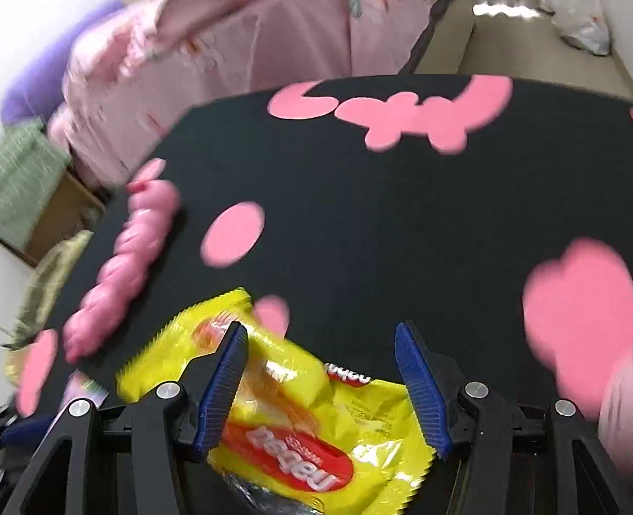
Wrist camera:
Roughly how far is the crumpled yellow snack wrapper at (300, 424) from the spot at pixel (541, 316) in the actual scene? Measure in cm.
About 10.5 centimetres apart.
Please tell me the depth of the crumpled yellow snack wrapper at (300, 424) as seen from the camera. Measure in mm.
Roughly 102 millimetres from the viewpoint.
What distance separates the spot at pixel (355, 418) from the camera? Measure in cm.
Roughly 10.4 centimetres from the viewpoint.
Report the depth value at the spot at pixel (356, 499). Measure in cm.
Roughly 8.3 centimetres.
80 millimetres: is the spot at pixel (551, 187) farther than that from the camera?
Yes
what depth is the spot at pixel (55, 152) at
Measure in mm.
Maybe 1192 millimetres.
